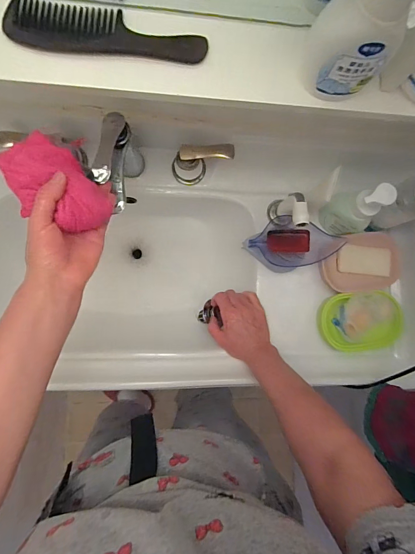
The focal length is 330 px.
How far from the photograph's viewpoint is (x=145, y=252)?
2.472 feet

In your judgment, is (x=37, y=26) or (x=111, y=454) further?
(x=111, y=454)

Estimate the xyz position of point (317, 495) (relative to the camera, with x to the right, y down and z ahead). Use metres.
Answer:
(0.122, 0.240, 0.370)

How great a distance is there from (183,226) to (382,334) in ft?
1.485

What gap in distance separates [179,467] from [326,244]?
1.348 ft

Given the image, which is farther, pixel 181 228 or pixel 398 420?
pixel 181 228

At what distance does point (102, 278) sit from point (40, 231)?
1.352 feet

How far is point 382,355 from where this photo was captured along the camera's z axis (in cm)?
60.8

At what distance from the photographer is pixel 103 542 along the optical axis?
261 millimetres

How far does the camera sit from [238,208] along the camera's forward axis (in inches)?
25.93

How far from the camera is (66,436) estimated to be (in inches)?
51.20

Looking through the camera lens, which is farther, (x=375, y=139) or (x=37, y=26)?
(x=375, y=139)

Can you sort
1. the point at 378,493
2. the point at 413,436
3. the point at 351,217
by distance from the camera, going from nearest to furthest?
1. the point at 378,493
2. the point at 413,436
3. the point at 351,217

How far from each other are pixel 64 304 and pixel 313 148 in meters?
0.577

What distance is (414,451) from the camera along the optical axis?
455mm

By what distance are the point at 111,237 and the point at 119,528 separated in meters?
0.570

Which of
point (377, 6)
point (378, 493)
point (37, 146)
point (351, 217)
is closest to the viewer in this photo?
point (377, 6)

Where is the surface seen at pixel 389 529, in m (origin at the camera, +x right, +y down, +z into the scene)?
(0.147, 0.202, 0.268)

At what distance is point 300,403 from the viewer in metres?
0.437

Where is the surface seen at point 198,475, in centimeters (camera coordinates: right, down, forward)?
(-1.0, 23.1, 40.0)

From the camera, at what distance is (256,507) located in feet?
0.931

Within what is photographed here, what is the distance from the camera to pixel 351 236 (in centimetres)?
60.7

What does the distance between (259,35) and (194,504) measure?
446 millimetres
